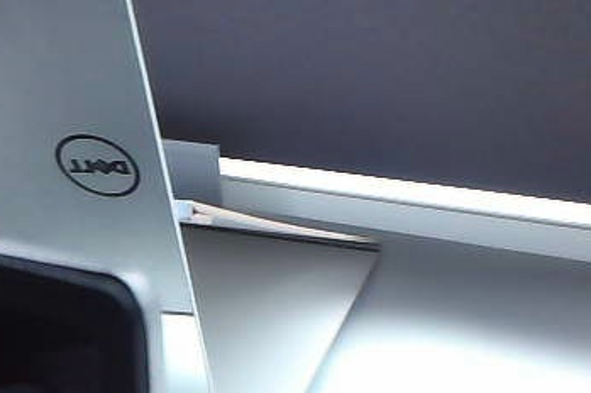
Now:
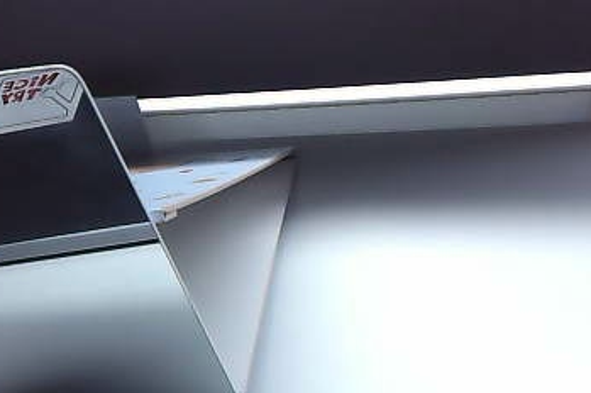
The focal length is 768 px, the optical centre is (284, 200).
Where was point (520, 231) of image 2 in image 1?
out of view
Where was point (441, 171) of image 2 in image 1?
[551, 301]
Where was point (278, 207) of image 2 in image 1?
[345, 297]
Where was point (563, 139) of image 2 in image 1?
out of view
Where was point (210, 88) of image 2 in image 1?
[306, 155]
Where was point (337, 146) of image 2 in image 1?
[433, 249]
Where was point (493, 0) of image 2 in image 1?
out of view
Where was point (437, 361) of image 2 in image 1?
out of view
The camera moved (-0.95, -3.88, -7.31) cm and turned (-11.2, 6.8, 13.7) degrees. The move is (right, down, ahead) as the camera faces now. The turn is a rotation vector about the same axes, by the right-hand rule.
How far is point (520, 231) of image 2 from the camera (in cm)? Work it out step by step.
Same point in image 1: out of view, so can't triangulate
Estimated depth ≈ 45.5 cm
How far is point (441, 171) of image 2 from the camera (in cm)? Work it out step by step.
Same point in image 1: (551, 301)
Lens distortion: small
Corrected for the turn = (551, 301) rotated by (11.2, -6.8, -13.7) degrees = (451, 97)
Parallax in y = 97 − 171 = -74 px
Pixels from centre = 97 − 200 = -103 px
Depth = (focal length × move down − pixels from centre × move ahead) ÷ parallax = (768 × (-3.88) − (-103) × (-7.31)) ÷ (-74) = (-2979.84 − 752.93) ÷ (-74) = -3732.77 ÷ (-74) = 50.4 cm
